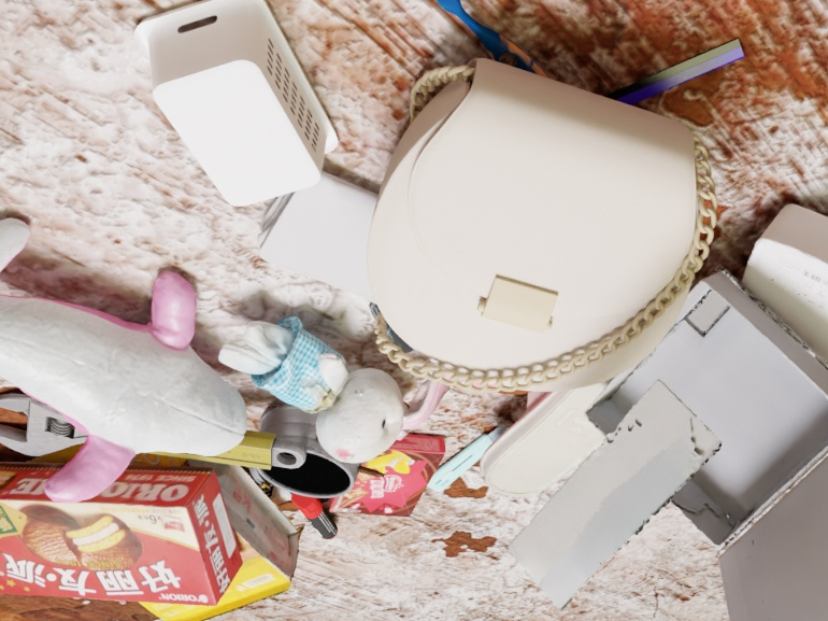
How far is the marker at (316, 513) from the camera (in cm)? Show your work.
Edge pixels: (293, 493), (333, 537)
Physical size across the line of sight ≈ 6.2 cm
Apparent size = sqrt((333 - 293)^2 + (537 - 493)^2) = 59 px
Focal length ≈ 990 px
Depth = focal length * physical size / apparent size = 990 * 6.2 / 59 = 104.0 cm
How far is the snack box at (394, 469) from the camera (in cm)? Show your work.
Edge pixels: (331, 509), (444, 438)
Physical size across the line of sight ≈ 13.6 cm
Apparent size = sqrt((444 - 331)^2 + (509 - 438)^2) = 133 px
Depth = focal length * physical size / apparent size = 990 * 13.6 / 133 = 101.2 cm
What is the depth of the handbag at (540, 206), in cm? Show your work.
Edge pixels: (368, 228), (716, 228)
Physical size across the line of sight ≈ 23.4 cm
Apparent size = 716 - 368 = 348 px
Depth = focal length * physical size / apparent size = 990 * 23.4 / 348 = 66.6 cm
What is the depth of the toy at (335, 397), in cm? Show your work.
Edge pixels: (228, 340), (417, 427)
Physical size across the line of sight ≈ 17.0 cm
Apparent size = sqrt((417 - 228)^2 + (427 - 340)^2) = 208 px
Depth = focal length * physical size / apparent size = 990 * 17.0 / 208 = 80.9 cm
